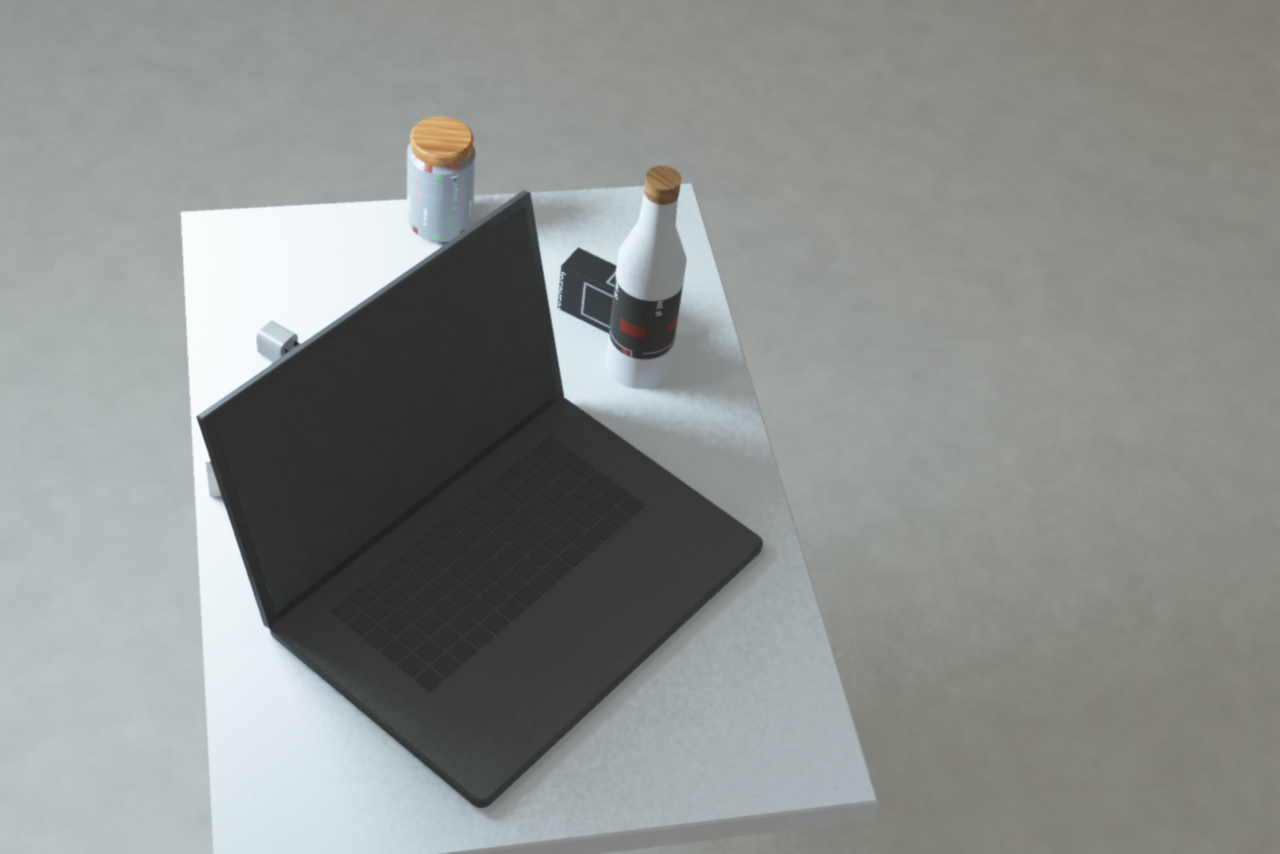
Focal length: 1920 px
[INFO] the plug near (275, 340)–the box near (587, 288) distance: 0.3 m
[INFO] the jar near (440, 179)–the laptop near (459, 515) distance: 0.3 m
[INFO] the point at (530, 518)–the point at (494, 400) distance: 0.1 m
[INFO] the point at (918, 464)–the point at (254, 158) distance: 1.2 m
